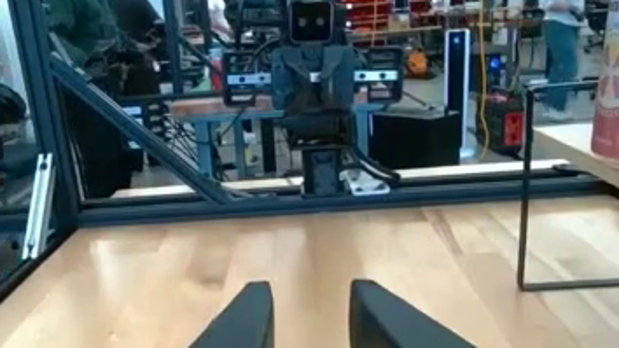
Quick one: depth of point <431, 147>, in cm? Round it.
289 centimetres.
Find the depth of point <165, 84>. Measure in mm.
2273 millimetres.
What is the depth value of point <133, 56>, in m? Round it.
2.19 metres.
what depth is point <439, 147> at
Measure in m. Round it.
2.90 metres.
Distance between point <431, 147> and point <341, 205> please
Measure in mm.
2194 millimetres.
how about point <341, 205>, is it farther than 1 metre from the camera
Nope.
